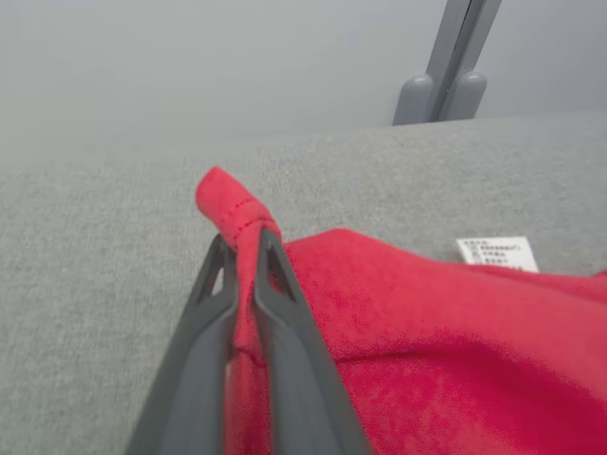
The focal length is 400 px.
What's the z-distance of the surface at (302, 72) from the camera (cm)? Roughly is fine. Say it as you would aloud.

forty-nine centimetres

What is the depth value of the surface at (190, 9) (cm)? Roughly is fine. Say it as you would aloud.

forty centimetres

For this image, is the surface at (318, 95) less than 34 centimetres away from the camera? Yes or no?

no

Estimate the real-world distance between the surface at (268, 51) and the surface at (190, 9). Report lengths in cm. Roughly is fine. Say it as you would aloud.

ten centimetres

